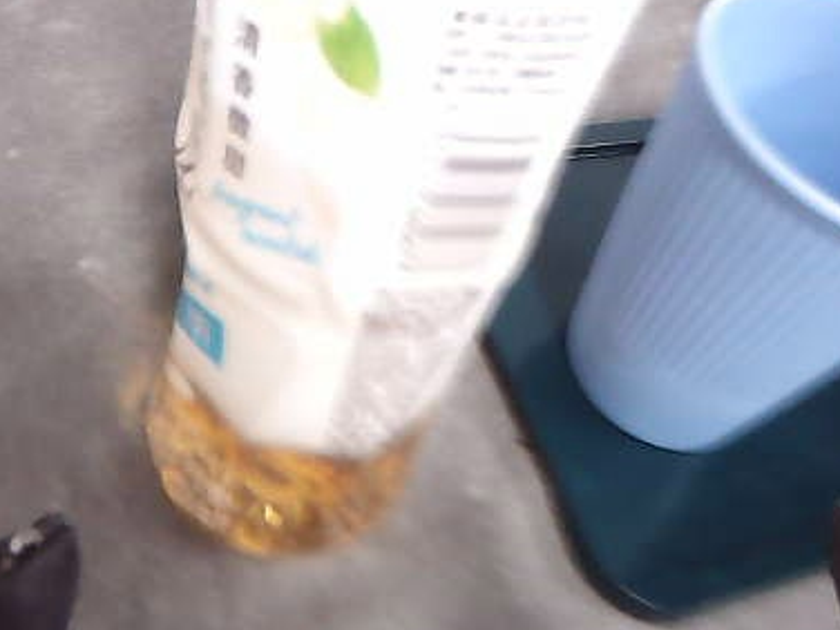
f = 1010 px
Question: Would moving the gripper 0.07 m in its pointing direction leave it still before the pale tea bottle at column 374, row 137? Write 1 for yes and 0 for no.
Answer: 0

Question: In the gripper's own frame, what is the left/right and up/down move toward the pale tea bottle at column 374, row 137? Roughly is fine.
Answer: 0.01 m left, 0.04 m up

